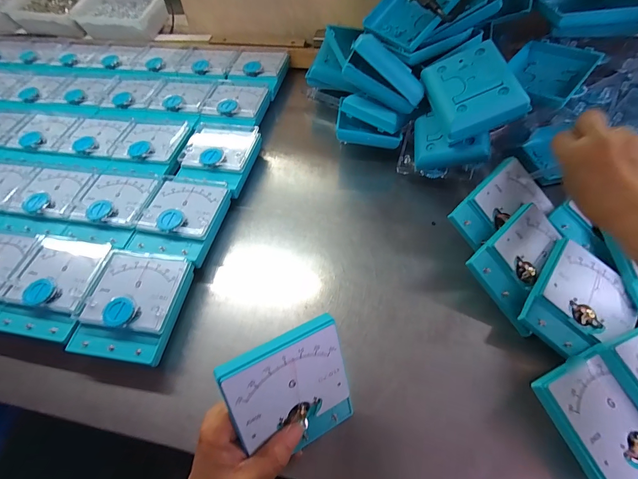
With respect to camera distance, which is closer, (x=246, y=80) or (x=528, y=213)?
(x=528, y=213)

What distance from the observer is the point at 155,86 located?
1.847ft

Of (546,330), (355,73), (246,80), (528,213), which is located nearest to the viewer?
(546,330)

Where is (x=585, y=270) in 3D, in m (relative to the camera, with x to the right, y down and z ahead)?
(0.276, 0.032, 0.325)

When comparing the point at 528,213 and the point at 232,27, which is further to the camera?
the point at 232,27

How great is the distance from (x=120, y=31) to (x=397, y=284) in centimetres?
73.8

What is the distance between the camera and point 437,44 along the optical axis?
0.443 m

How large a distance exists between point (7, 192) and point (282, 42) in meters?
0.526

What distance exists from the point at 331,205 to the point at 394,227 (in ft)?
0.302

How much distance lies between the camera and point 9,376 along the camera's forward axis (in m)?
0.351

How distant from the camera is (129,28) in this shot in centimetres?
62.2

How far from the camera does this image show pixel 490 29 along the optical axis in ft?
1.512

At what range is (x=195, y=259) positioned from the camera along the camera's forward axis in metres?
0.372

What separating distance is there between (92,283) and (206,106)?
1.067 ft

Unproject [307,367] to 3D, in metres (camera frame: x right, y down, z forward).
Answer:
(-0.009, 0.101, 0.249)

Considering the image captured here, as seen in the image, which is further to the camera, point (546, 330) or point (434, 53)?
point (434, 53)

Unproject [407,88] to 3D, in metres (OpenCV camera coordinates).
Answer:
(0.116, -0.196, 0.407)

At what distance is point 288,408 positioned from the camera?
0.252 metres

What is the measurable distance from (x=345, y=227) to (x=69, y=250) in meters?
0.339

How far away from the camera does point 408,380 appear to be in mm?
313

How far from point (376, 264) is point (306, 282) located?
8.9 cm

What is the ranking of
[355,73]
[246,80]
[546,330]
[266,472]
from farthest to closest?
[246,80] > [355,73] > [546,330] > [266,472]

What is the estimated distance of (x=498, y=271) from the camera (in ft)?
1.062
